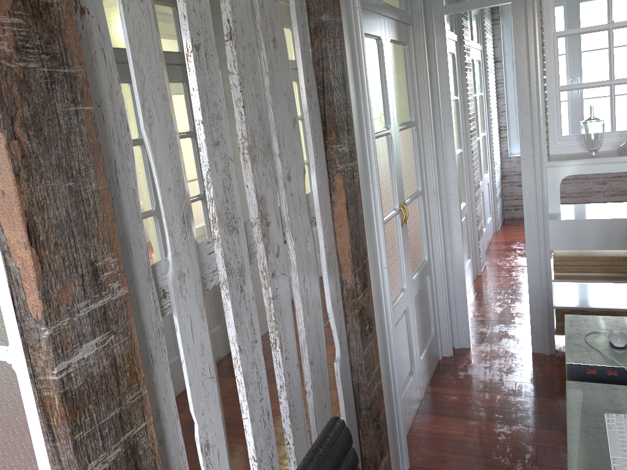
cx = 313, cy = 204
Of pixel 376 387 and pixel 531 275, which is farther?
pixel 531 275

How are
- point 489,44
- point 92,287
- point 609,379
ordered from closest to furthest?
point 92,287, point 609,379, point 489,44

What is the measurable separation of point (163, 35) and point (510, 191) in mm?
4579

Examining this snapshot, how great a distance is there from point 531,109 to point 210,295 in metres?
2.42

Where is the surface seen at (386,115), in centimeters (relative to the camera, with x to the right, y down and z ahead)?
(36, -44, 270)

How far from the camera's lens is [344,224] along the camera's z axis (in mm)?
2009

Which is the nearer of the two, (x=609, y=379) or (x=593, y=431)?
(x=593, y=431)

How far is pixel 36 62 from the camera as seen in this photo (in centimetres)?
84

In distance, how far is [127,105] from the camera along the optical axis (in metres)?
4.66

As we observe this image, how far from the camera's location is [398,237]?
2803 millimetres

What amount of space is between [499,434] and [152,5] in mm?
2505

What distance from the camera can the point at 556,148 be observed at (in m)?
3.44

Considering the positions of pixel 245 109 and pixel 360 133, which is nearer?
pixel 245 109

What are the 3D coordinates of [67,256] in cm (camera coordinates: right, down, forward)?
(-40, 8, 88)

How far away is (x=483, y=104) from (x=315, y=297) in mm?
4751

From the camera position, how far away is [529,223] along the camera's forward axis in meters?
3.28

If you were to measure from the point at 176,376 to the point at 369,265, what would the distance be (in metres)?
1.86

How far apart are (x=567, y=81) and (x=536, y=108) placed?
433 millimetres

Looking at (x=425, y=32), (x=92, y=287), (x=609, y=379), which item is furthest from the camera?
(x=425, y=32)

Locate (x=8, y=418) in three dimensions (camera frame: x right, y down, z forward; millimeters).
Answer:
(-800, 561, 1424)

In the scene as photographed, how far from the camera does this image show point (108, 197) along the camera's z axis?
37.7 inches

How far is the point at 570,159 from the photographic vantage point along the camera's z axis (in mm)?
3147

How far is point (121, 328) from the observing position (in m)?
0.97
